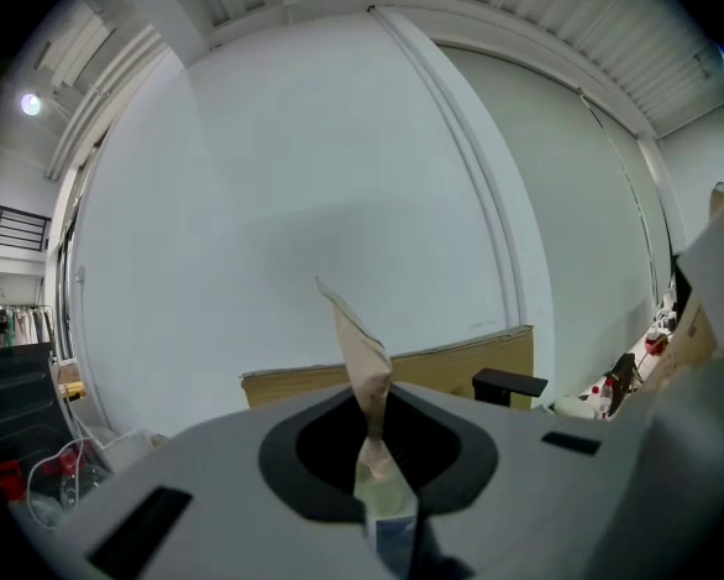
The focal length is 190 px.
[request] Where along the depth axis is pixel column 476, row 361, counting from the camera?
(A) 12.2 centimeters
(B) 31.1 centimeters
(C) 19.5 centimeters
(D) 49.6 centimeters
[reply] B
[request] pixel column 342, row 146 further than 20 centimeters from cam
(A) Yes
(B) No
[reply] A
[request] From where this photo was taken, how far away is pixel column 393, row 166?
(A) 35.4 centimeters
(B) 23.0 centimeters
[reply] A
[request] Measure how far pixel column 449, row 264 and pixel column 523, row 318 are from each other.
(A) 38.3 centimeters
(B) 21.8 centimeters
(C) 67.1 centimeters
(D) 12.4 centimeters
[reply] B
